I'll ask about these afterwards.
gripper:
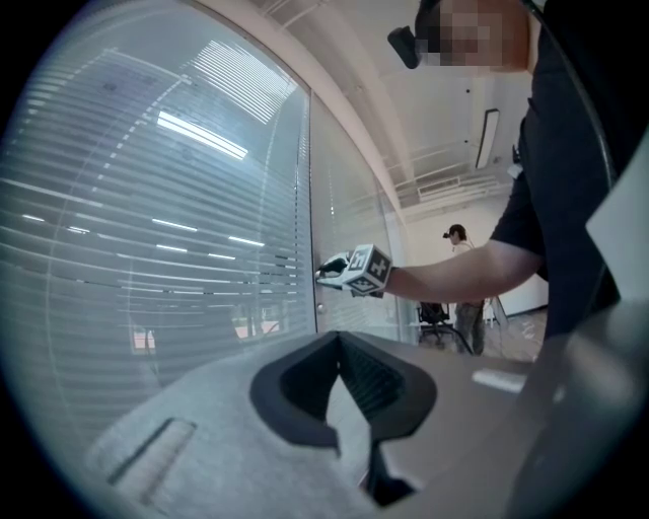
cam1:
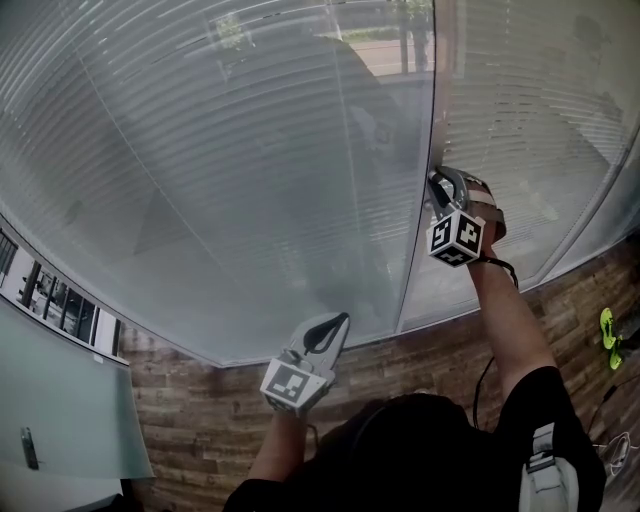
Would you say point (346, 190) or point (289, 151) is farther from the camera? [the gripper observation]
point (346, 190)
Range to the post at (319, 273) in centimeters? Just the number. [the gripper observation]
42.5
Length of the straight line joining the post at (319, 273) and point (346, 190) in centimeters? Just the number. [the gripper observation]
56.2
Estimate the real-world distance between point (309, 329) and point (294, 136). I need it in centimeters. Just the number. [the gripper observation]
68.6
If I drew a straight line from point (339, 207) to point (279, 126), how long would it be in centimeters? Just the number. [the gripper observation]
41.1
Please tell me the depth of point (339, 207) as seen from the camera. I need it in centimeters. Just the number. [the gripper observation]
67.6
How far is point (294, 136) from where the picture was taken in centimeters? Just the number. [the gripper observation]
50.3
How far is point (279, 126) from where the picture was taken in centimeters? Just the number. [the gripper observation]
44.6
